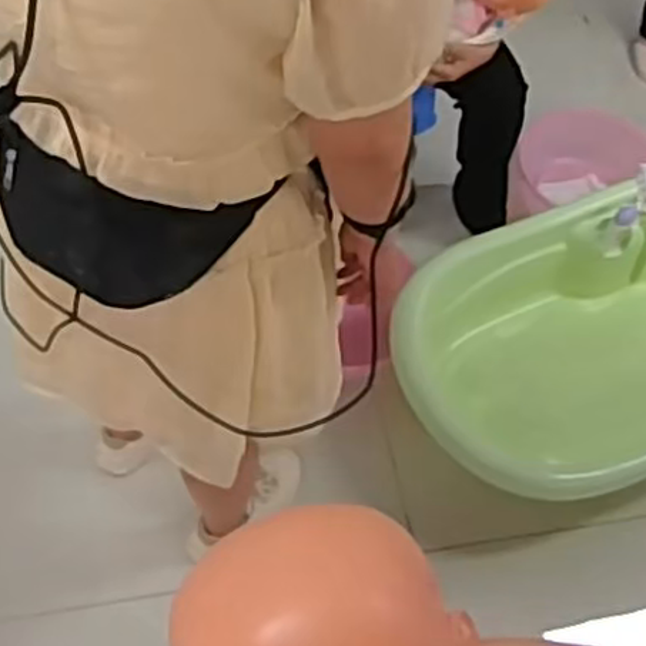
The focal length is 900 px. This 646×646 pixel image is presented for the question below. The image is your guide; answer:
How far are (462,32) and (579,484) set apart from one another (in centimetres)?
78.9

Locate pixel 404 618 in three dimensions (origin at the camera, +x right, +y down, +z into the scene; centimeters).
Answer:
(2.8, 10.2, 31.6)

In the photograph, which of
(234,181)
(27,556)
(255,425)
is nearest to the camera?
(234,181)

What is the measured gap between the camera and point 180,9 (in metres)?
0.56

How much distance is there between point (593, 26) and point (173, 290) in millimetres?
1782

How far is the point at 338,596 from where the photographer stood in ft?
1.05

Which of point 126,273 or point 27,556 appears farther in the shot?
point 27,556

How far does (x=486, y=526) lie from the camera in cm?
156.7

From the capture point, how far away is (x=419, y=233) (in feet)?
6.36

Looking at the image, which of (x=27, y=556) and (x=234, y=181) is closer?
(x=234, y=181)

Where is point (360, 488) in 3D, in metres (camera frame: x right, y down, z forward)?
(0.063, 0.284, 1.561)

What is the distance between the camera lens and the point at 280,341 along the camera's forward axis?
0.94 m

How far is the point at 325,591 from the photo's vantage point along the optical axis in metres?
0.32

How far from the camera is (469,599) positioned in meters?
1.61

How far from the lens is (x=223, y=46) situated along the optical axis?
23.04 inches

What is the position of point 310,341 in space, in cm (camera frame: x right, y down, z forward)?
(-1.4, 2.0, 97.3)

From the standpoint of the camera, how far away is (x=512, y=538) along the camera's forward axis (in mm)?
1579

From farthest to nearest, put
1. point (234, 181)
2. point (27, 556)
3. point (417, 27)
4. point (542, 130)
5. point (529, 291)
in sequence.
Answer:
point (542, 130), point (529, 291), point (27, 556), point (234, 181), point (417, 27)

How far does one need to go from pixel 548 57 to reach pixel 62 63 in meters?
1.86

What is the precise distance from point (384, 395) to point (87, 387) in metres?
0.61

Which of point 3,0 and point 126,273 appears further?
point 126,273

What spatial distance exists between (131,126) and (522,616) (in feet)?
4.06

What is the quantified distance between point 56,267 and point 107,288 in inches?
2.66
